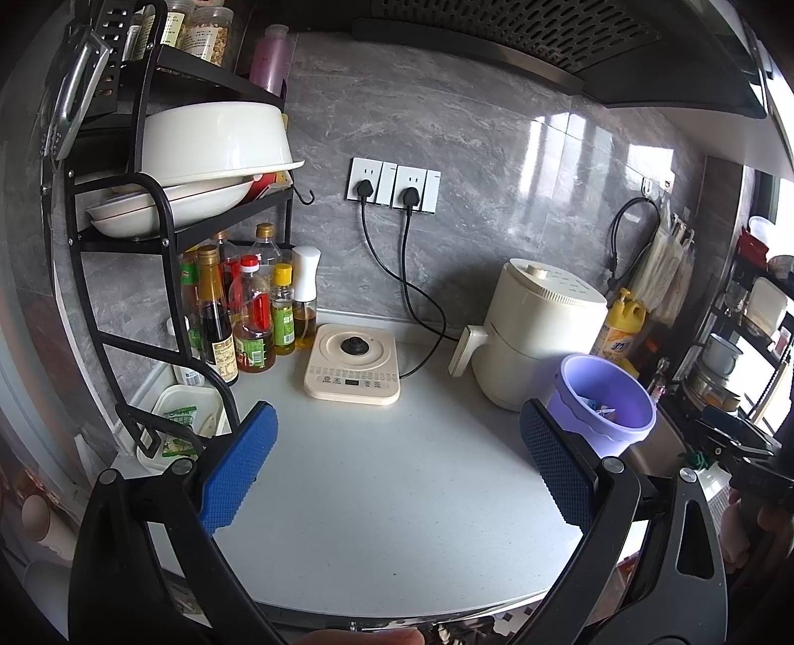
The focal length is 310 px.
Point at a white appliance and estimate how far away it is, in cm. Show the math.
Pixel: (351, 361)
Opposite edges: (309, 359), (398, 369)
Size in the image = sqrt((398 - 309)^2 + (369 - 359)^2) = 90 px
Physical size ≈ 16.9 cm
Depth = focal length * physical size / size in the image = 310 * 16.9 / 90 = 58.2 cm
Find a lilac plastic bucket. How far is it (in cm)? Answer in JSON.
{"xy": [591, 377], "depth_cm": 46.9}
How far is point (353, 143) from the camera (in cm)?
51.1
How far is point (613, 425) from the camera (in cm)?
30.8
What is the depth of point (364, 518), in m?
0.331
